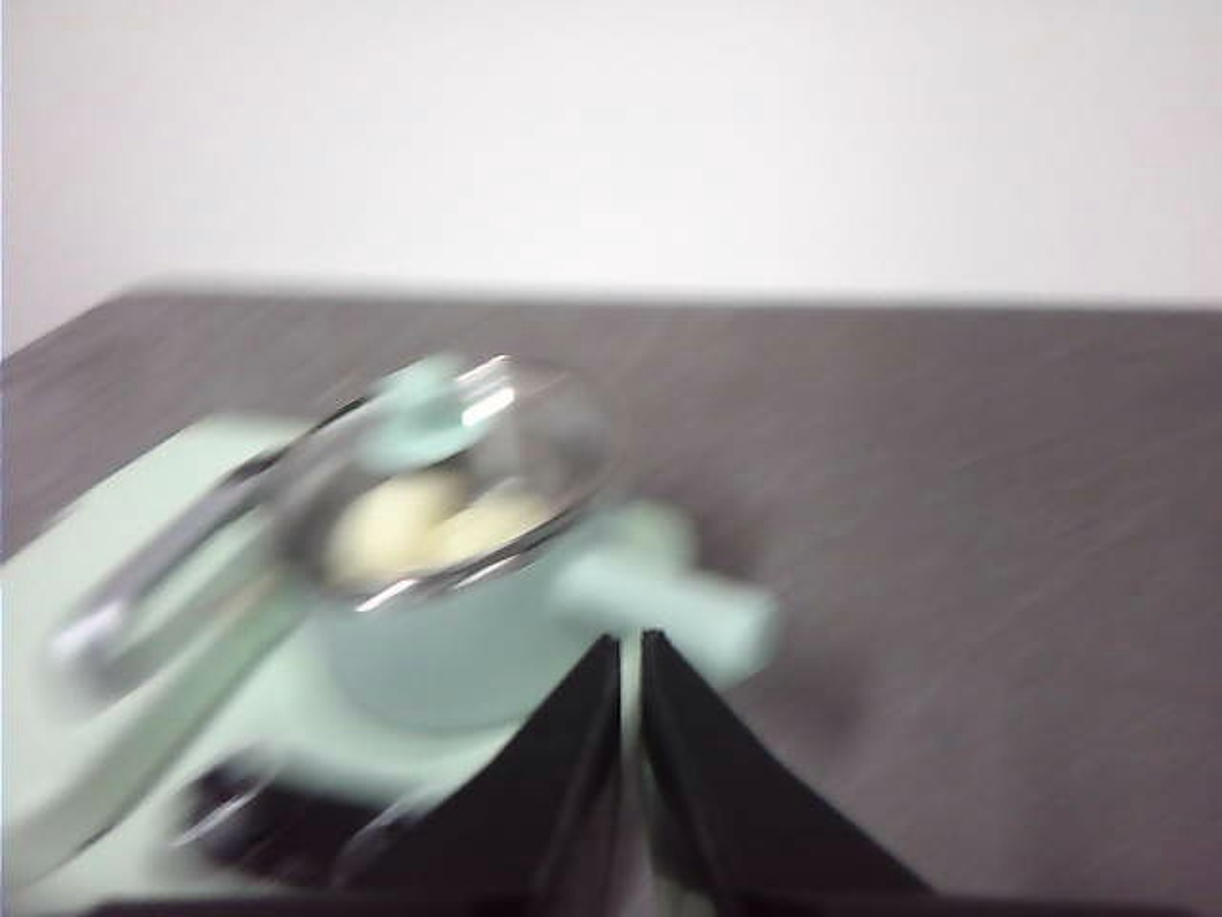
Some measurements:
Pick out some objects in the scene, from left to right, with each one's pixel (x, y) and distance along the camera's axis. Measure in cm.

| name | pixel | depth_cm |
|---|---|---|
| yellow food item | [386, 533] | 38.9 |
| glass pot lid | [453, 398] | 36.3 |
| yellow food item | [493, 520] | 38.4 |

